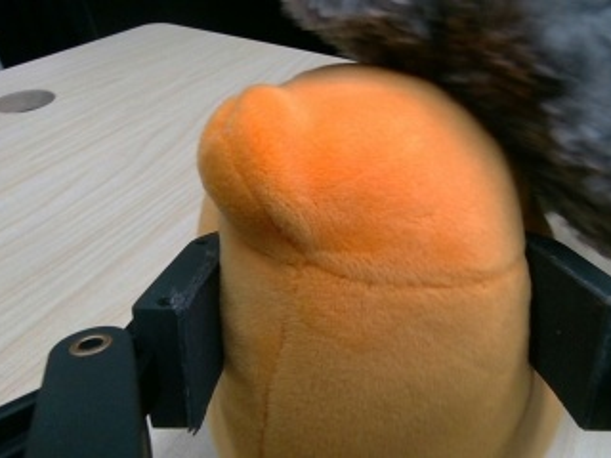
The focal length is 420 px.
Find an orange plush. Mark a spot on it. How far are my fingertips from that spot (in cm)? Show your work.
Where the fingertips would meet: pixel (369, 256), depth: about 11.4 cm
Orange plush: pixel (359, 186), depth: about 6.8 cm
Ahead = object depth - fingertip depth = 6.8 - 11.4 = -4.6 cm
Right of the fingertips: about -0.5 cm
Down from the fingertips: about -1.5 cm
Distance = sqrt(ahead^2 + right^2 + down^2) = sqrt((-4.6)^2 + (-0.5)^2 + (-1.5)^2) = 4.9 cm
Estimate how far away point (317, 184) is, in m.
0.068
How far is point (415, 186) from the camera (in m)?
0.070
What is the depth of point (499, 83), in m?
0.077
